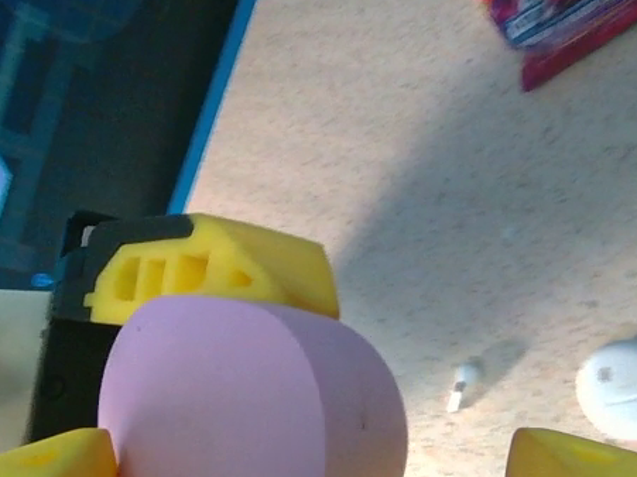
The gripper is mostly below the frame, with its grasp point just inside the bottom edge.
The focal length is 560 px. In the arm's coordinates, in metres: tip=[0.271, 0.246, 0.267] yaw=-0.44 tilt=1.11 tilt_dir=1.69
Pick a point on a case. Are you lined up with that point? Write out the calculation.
Case: at (253, 424)
Spot straight below the gripper: (312, 457)
Error right in the picture ≈ 0.009 m (as if seen from straight overhead; perspective puts the point's pixel left of the landing spot)
Error up in the picture ≈ 0.003 m
Picture right, in the arm's axes = (cos(yaw), sin(yaw)) = (cos(-0.44), sin(-0.44)) = (0.905, -0.426)
Picture up, in the arm's axes = (-sin(yaw), cos(yaw)) = (0.426, 0.905)
Move = error right · picture right + error up · picture up = 0.009 · (0.905, -0.426) + 0.003 · (0.426, 0.905) = (0.009, -0.001) m
Target = tip + move = (0.271, 0.246) + (0.009, -0.001) = (0.280, 0.245) m
Distance to move = √(0.009² + (-0.001)²) = 0.009 m
Lined up (within 0.02 m)? 0.009 < 0.02, so yes
